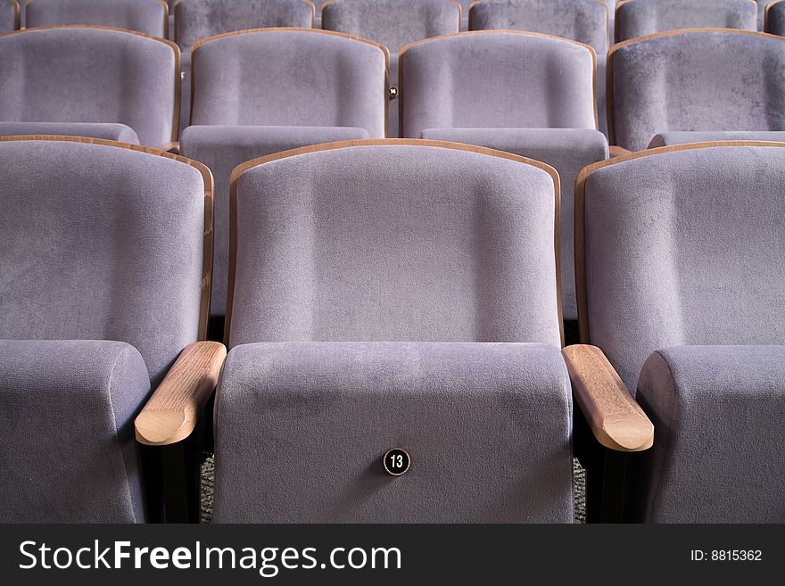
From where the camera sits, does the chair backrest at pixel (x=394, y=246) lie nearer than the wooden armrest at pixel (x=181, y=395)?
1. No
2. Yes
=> 1
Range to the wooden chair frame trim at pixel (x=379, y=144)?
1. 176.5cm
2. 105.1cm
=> 1
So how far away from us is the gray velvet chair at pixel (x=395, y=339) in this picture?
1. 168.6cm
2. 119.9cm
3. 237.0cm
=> 1
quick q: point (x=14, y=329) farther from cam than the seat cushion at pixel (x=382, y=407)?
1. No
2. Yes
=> 2
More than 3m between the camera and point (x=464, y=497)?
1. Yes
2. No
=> 2
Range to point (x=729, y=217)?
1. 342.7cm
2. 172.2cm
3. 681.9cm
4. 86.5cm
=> 2
